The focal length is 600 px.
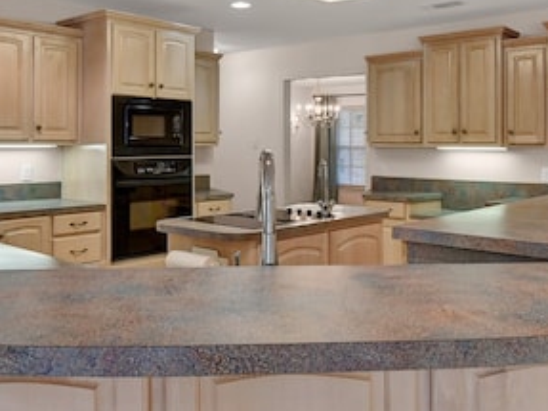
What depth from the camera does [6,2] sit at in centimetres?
410

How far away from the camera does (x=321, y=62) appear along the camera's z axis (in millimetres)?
6175

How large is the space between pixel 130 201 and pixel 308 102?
5138 millimetres

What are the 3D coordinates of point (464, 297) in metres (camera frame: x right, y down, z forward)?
(0.34, 0.16, 1.10)

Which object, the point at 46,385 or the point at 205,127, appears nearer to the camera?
the point at 46,385

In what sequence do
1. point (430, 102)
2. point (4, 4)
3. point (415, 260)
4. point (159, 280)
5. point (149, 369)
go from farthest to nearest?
1. point (430, 102)
2. point (4, 4)
3. point (415, 260)
4. point (159, 280)
5. point (149, 369)

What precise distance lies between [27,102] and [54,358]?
3597 millimetres

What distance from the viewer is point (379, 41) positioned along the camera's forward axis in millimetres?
5680

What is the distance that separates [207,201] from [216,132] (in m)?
0.77

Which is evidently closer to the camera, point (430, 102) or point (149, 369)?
point (149, 369)

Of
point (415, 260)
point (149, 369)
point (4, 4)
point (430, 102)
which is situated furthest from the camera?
point (430, 102)

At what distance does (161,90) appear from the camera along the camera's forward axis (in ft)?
14.7

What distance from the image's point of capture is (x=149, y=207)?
448cm

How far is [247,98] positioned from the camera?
22.8 ft

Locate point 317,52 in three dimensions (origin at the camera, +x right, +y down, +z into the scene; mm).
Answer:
(468, -1641, 6209)

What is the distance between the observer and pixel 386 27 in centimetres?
543

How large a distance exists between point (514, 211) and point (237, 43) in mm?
4303

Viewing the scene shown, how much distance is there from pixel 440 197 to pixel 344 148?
3.88 metres

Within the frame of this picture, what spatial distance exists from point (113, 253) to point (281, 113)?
9.97ft

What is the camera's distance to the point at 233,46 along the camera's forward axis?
21.5ft

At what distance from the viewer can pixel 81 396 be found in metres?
1.00

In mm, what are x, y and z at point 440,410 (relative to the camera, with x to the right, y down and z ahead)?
(278, 336, 1044)

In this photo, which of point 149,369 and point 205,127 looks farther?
point 205,127
